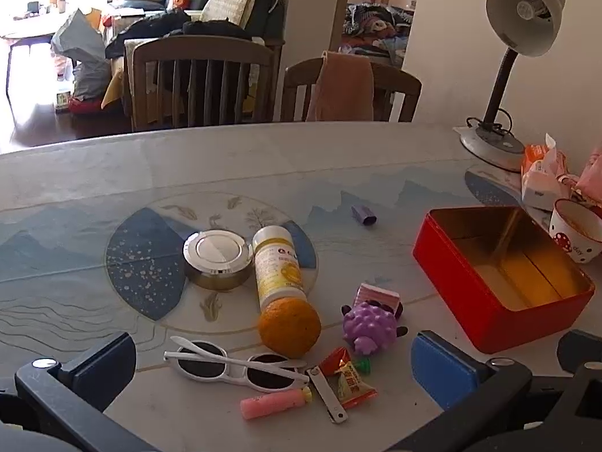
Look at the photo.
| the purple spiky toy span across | 4.8 centimetres |
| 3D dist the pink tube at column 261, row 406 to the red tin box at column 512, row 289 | 37.6 centimetres |
